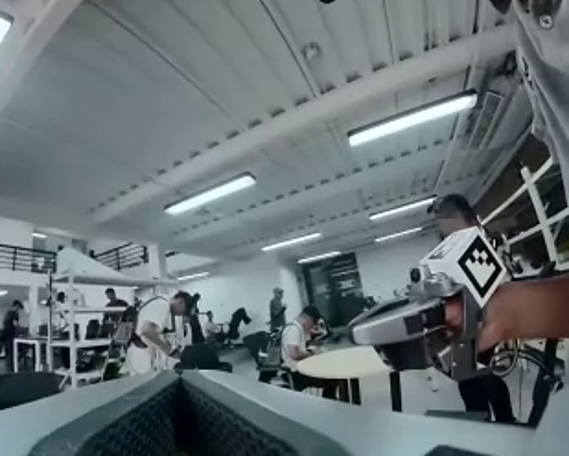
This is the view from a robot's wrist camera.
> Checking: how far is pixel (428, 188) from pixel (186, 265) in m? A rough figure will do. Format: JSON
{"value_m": 4.6}
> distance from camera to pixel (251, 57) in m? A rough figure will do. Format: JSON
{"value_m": 1.9}
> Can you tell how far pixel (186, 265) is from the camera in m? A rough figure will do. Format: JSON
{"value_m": 4.4}
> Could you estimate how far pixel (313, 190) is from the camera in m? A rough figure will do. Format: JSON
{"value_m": 4.4}
